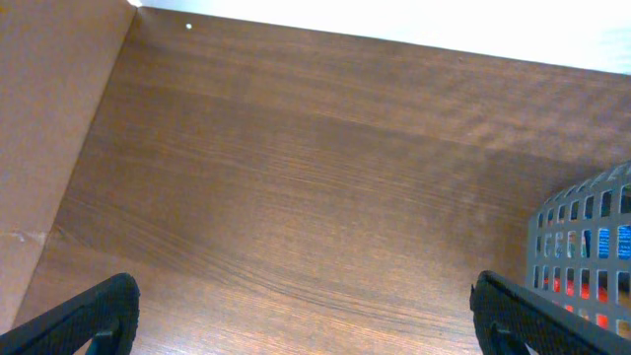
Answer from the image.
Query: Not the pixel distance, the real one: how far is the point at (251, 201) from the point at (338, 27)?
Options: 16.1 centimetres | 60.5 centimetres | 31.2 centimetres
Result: 31.2 centimetres
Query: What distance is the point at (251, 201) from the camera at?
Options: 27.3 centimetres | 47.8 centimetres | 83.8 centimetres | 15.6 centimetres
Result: 47.8 centimetres
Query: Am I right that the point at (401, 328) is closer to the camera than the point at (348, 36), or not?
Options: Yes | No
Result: Yes
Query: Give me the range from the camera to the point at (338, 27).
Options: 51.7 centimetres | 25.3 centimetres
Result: 51.7 centimetres
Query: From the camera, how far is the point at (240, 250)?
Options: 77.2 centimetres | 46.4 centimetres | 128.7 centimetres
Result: 46.4 centimetres
